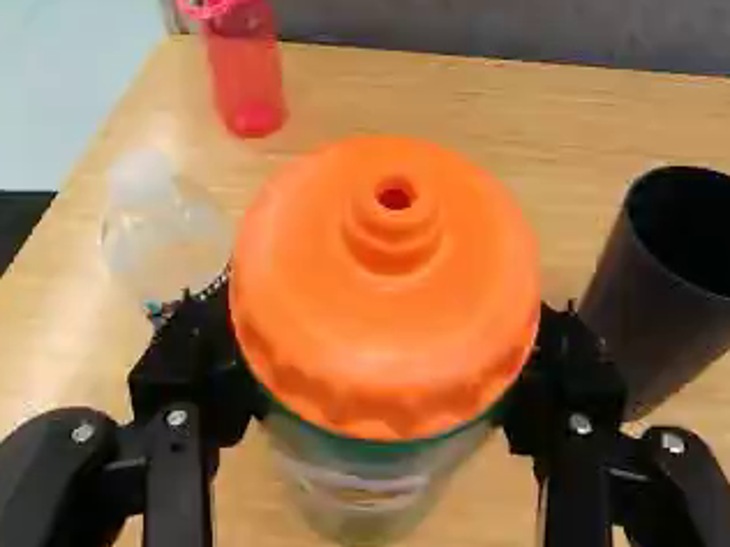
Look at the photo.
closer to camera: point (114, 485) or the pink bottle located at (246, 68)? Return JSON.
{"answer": "point (114, 485)"}
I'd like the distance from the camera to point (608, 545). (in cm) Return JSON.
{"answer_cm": 11}
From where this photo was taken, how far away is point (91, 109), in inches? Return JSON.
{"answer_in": 63}
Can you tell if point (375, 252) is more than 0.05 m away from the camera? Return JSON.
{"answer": true}
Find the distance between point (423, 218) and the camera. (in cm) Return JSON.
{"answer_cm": 10}
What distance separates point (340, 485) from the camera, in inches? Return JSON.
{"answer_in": 6}
